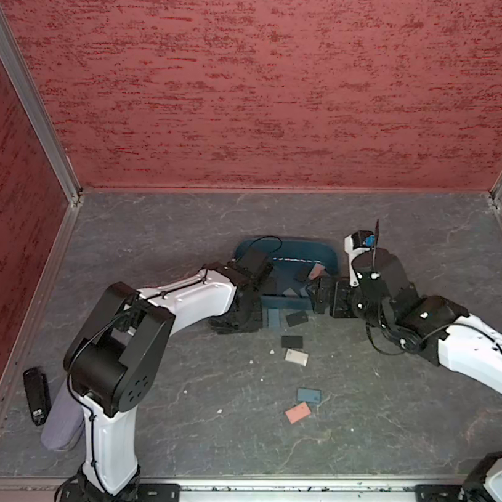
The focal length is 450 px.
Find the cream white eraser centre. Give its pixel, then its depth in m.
(295, 355), 0.927 m
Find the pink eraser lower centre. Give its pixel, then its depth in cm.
(301, 411), 85.4 cm
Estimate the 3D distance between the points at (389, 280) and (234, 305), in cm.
25.0
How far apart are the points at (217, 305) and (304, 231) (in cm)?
53.4
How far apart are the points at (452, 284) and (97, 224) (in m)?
0.898
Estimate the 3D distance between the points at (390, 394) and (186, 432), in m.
0.400
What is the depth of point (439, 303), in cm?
60.5
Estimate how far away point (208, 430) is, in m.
0.841
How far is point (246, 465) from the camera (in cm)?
80.4
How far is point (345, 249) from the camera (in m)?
0.772
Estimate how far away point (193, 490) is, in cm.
78.3
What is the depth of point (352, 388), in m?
0.893
